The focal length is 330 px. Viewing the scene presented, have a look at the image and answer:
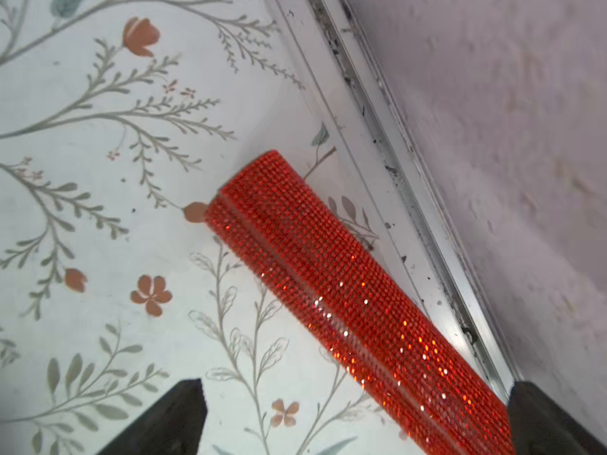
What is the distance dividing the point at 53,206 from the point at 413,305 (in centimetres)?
15.8

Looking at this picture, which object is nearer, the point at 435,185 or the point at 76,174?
the point at 76,174

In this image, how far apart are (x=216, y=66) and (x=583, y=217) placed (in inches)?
6.23

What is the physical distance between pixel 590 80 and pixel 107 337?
0.655ft

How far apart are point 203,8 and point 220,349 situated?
14.4 cm

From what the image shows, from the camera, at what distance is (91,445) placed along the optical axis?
16.5 cm

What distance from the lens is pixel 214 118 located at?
155 millimetres

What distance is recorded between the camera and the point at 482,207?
0.158 metres

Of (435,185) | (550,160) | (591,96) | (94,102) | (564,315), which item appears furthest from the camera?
(435,185)

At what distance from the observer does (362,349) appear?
12.9 cm

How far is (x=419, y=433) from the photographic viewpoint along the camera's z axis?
0.436 feet

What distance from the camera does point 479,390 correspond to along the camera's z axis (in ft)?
0.434

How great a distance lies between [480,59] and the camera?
0.113m

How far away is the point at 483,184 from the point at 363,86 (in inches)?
3.71

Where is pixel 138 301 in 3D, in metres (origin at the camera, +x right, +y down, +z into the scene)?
(-0.071, 0.030, 0.161)

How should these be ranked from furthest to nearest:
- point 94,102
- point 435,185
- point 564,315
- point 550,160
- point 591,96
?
point 435,185, point 94,102, point 564,315, point 550,160, point 591,96

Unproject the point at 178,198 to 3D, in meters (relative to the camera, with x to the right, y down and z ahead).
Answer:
(-0.054, -0.013, 0.158)

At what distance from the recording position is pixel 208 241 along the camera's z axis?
0.521 feet

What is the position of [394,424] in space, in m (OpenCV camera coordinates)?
(0.047, 0.091, 0.163)

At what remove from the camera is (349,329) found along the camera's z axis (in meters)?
0.128

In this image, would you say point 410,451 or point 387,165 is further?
point 387,165

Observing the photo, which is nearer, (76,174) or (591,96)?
(591,96)

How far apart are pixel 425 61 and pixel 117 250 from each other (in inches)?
6.38
